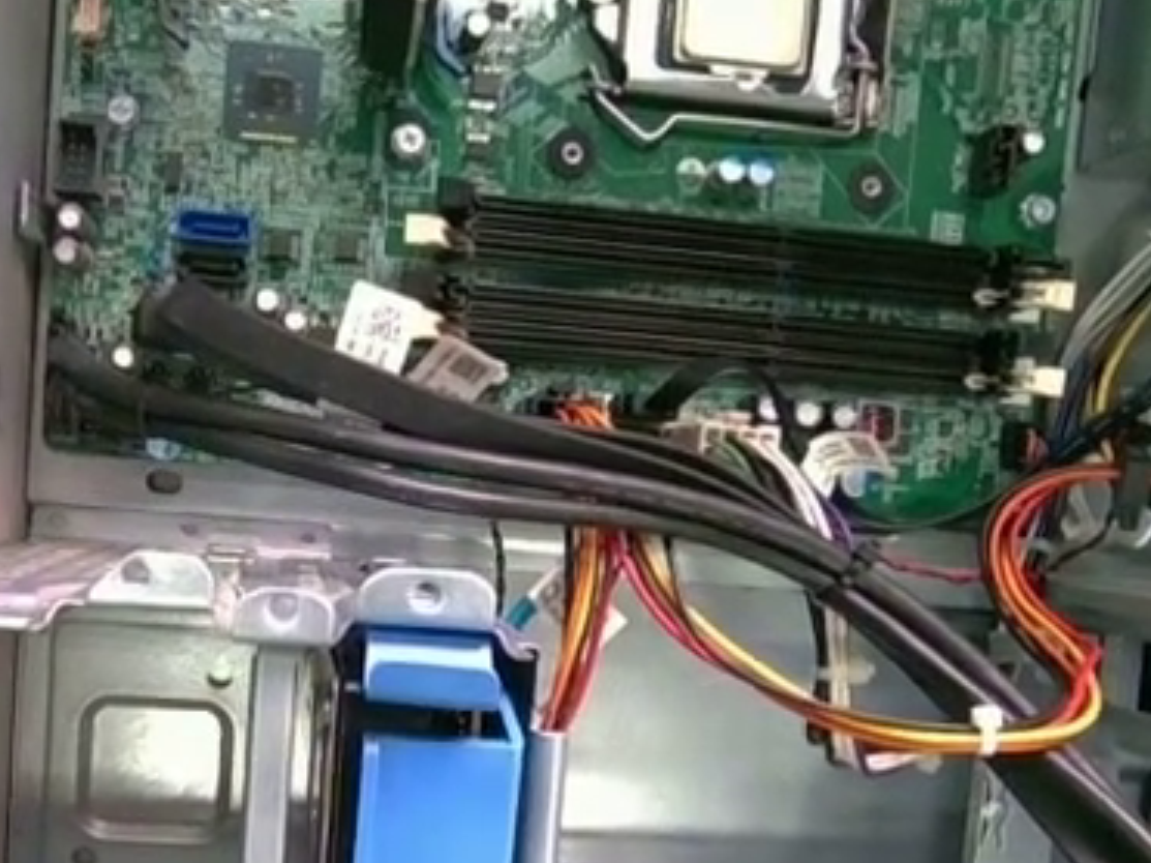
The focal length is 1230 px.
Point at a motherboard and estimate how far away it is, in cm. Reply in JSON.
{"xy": [637, 97], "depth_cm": 29.1}
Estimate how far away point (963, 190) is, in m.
0.302
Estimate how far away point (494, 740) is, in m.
0.161
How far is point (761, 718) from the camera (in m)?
0.327
